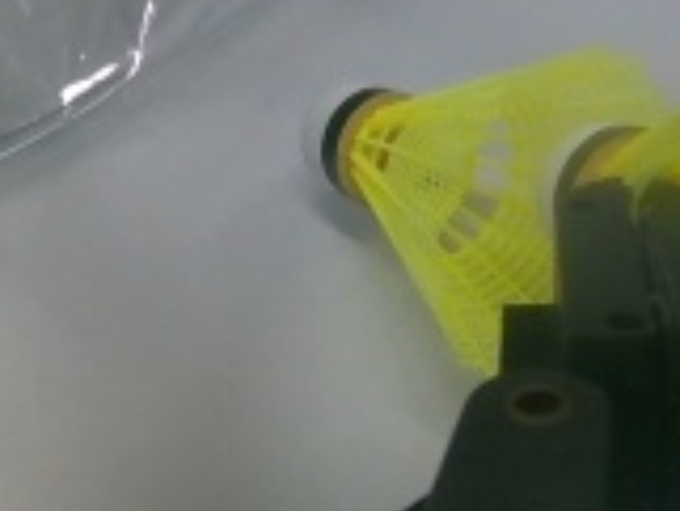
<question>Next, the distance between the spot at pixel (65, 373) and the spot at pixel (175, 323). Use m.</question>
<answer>0.024 metres</answer>
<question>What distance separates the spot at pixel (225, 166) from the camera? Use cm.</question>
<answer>23.7 centimetres</answer>
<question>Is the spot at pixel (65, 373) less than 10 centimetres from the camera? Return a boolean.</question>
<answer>false</answer>
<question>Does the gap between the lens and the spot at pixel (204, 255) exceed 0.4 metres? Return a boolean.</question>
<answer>false</answer>
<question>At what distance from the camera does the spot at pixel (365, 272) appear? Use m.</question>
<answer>0.209 metres</answer>
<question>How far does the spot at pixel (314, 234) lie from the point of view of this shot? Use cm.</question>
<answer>21.8 centimetres</answer>
